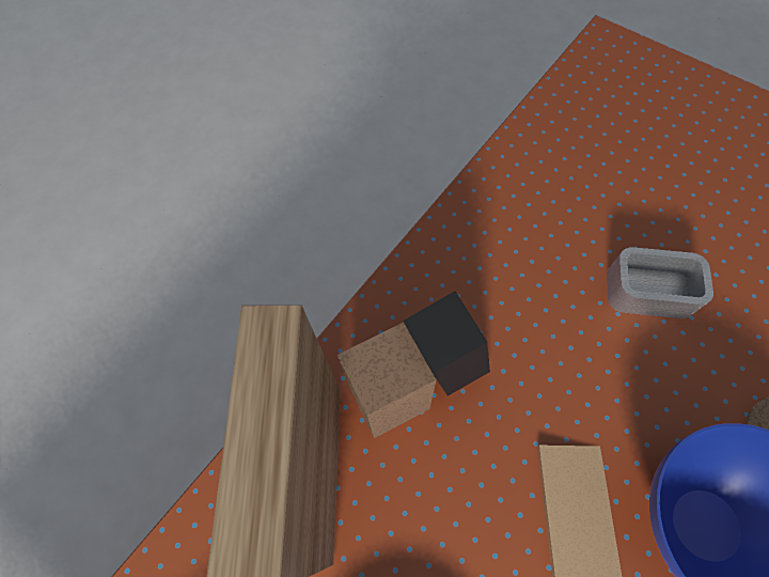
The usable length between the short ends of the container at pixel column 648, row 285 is 7.5 cm.
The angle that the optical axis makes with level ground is 65°.
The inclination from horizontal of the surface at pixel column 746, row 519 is 42°.
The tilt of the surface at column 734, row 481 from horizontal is 47°.
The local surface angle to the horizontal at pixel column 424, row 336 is 11°.
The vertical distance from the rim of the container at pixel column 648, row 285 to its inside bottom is 3.2 cm.
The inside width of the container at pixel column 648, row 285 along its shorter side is 4.3 cm.
